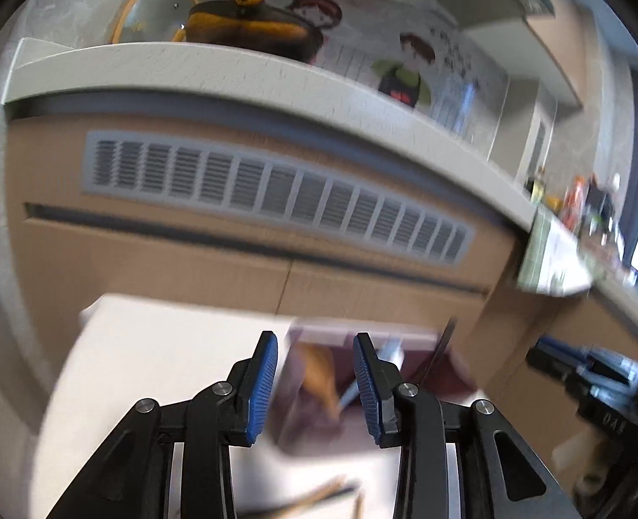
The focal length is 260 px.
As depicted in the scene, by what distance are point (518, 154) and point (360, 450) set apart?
1187 mm

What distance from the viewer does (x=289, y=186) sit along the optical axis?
299mm

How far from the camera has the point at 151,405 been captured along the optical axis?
0.201ft

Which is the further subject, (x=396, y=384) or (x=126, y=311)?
(x=126, y=311)

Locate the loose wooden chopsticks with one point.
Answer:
(313, 500)

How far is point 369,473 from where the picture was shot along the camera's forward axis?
199 millimetres

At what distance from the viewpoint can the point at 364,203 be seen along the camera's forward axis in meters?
0.33

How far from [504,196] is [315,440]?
0.44m

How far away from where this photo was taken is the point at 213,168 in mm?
267

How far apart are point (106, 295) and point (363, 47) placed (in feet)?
3.21

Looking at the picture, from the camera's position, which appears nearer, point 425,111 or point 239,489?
point 239,489

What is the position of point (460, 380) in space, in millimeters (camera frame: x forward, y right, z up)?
(228, 151, -126)

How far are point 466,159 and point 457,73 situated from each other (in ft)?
2.79

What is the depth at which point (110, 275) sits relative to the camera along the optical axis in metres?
0.28

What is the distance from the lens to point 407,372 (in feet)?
0.85

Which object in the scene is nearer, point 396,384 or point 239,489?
point 396,384

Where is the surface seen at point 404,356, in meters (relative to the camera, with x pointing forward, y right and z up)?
(0.246, 0.087, -0.098)

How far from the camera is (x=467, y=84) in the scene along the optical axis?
2.592 feet
